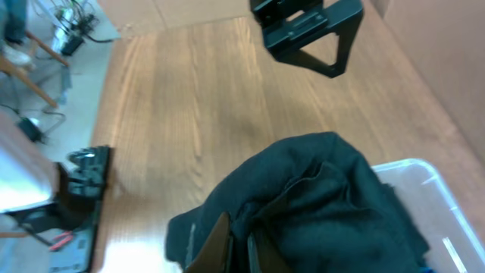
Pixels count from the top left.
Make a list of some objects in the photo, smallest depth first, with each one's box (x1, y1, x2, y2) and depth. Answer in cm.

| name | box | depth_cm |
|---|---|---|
| clear plastic bin | [373, 158, 485, 273] | 30.8 |
| wooden chair | [0, 31, 69, 108] | 182.7 |

